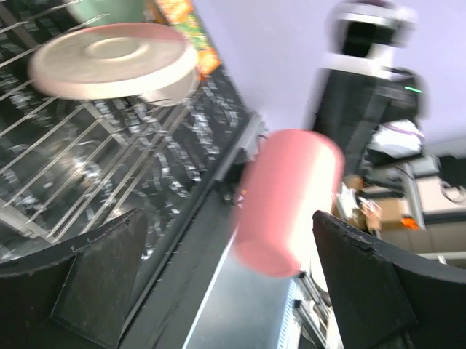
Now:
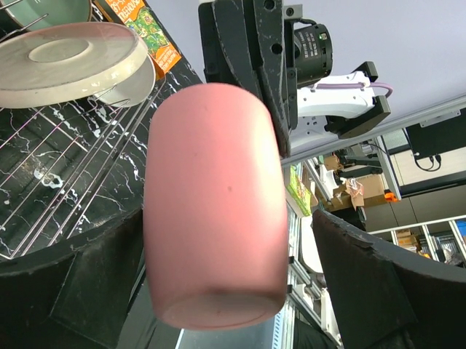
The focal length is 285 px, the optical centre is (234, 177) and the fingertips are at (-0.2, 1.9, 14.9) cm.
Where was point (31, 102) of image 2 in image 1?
[88, 94]
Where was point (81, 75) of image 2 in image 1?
[133, 74]
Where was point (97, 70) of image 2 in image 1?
[148, 71]
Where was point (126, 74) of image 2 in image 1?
[176, 77]
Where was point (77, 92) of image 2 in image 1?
[130, 90]
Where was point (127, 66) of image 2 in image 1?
[177, 69]
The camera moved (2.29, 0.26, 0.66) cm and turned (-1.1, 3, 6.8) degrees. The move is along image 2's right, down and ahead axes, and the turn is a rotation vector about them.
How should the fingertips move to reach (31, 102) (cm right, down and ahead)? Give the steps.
In image 1: (88, 94)
Lens distortion: small
Without the rotation = (88, 94) rotated by (1.1, -3, -6.8) degrees = (58, 105)
Shift in x = 58 − 31 = 27 px
Pixels from centre = 58 − 234 = -176 px
Depth = (focal length × move right − pixels from centre × move ahead) / shift = (285 × 2.29 − (-176) × 0.66) / 27 = (652.65 − (-116.16)) / 27 = 768.81 / 27 = 28.5 cm
Right of the camera ≈ -20.6 cm
Down from the camera ≈ -7.6 cm
From the fingertips = (right, down, depth) − fingertips = (-20.6, -7.6, 28.5) − (-0.2, 1.9, 14.9) = (-20.4, -9.5, 13.6) cm
Between the fingers? no
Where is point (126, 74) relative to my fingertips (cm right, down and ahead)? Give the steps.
In image 1: (176, 77)
Lens distortion: small
Without the rotation = (176, 77) rotated by (1.1, -3, -6.8) degrees = (148, 78)
Shift in x = 148 − 126 = 22 px
Pixels from centre = 148 − 234 = -86 px
Depth = (focal length × move right − pixels from centre × move ahead) / shift = (285 × 2.29 − (-86) × 0.66) / 22 = (652.65 − (-56.76)) / 22 = 709.41 / 22 = 32.2 cm
Right of the camera = (x − centre x) × depth / focal length = (126 − 234) × 32.2 / 285 = -12.2 cm
Down from the camera = (y − centre y) × depth / focal length = (74 − 177) × 32.2 / 285 = -11.6 cm
From the fingertips = (right, down, depth) − fingertips = (-12.2, -11.6, 32.2) − (-0.2, 1.9, 14.9) = (-12.0, -13.5, 17.3) cm
Between the fingers? no
